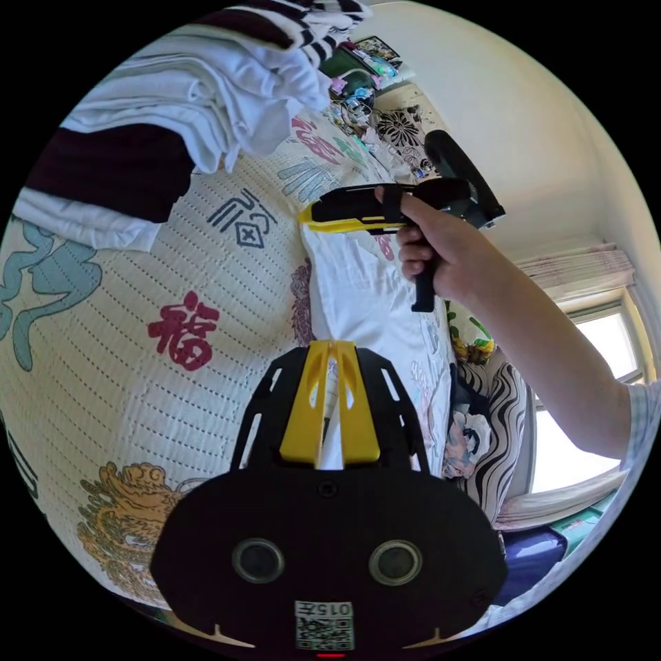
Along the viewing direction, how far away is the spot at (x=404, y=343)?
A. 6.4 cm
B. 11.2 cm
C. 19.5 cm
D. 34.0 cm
D
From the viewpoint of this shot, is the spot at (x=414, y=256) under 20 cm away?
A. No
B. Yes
B
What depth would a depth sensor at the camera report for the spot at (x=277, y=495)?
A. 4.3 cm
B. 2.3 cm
A
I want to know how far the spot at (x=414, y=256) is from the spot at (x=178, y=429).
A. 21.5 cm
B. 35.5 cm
A
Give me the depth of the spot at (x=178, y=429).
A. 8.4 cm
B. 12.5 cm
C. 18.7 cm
A
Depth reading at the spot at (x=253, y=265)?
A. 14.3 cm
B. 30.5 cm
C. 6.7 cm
A
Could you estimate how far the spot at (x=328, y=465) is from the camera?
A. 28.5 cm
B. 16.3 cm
B
